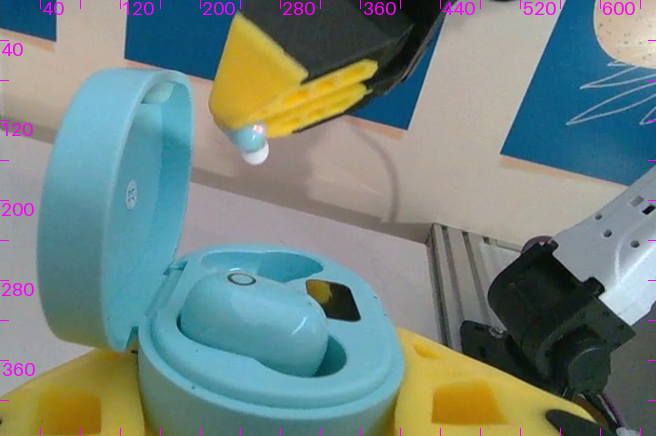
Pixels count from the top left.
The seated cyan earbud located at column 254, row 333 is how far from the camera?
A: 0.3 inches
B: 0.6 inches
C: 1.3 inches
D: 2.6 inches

D

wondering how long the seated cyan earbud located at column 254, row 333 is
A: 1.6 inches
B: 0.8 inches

B

